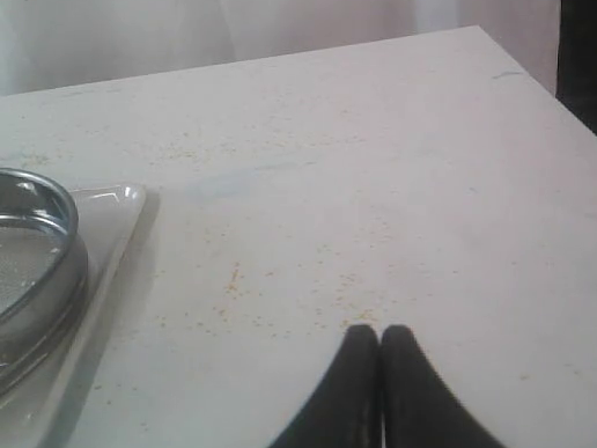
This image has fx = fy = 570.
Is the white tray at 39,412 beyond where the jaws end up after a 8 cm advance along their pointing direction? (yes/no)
yes
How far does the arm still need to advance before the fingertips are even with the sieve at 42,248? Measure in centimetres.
Approximately 27.0 cm.
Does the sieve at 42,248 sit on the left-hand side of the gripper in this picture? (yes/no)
yes
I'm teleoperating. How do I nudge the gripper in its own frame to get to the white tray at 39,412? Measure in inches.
Move 6.7 in left, 4.9 in down and 5.7 in forward.
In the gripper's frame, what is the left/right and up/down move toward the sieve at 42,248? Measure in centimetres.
To line the gripper up with the sieve at 42,248 in its own frame, it should move 22.6 cm left and 8.5 cm down.
